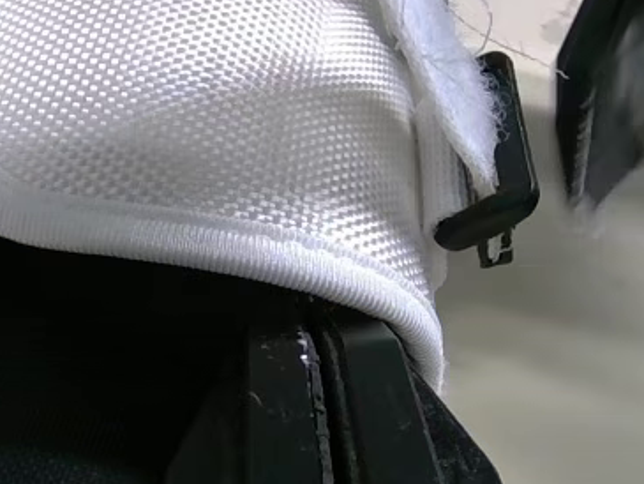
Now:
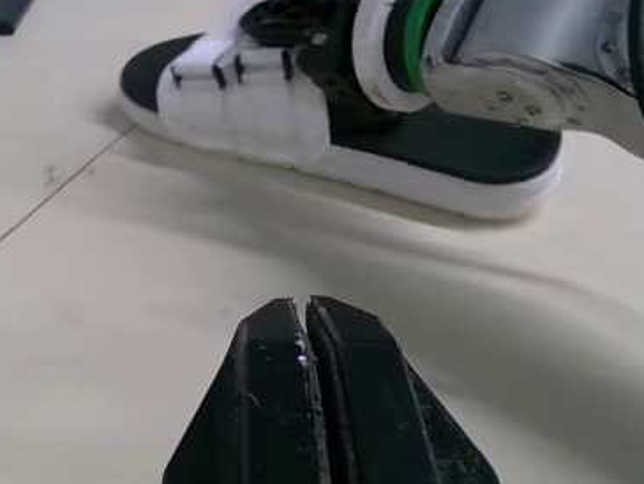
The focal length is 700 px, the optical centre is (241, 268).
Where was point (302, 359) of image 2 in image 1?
on the gripper
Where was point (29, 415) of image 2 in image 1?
out of view
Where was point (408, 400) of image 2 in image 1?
on the gripper
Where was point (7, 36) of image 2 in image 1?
out of view
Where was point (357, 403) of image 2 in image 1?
on the gripper
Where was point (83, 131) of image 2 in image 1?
out of view
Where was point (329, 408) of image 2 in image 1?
on the gripper
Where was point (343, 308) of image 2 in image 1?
on the gripper
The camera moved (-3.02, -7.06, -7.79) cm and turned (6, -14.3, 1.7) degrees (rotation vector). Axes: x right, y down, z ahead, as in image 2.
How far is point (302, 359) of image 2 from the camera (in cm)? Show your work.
Match in image 1: it moves with the camera, so can't triangulate
Estimated depth ≈ 7.6 cm
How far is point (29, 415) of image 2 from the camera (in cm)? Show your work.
Match in image 1: out of view, so can't triangulate
Estimated depth ≈ 24.1 cm
